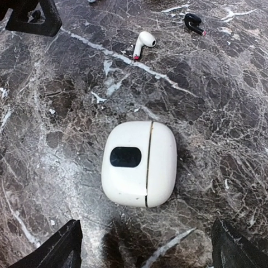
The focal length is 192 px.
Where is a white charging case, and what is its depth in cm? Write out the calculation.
Pixel: (139, 163)
Edges: (135, 206), (143, 121)
Apparent size = sqrt((143 - 135)^2 + (206 - 121)^2) = 85 px
Real size: about 5.1 cm
Distance = focal length * real size / apparent size = 192 * 5.1 / 85 = 11.5 cm
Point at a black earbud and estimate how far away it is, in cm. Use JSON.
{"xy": [195, 23], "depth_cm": 17.5}
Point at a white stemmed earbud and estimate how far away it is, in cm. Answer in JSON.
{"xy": [143, 42], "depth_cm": 16.7}
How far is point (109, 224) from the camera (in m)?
0.115
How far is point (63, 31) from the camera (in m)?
0.213
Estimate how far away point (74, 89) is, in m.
0.165
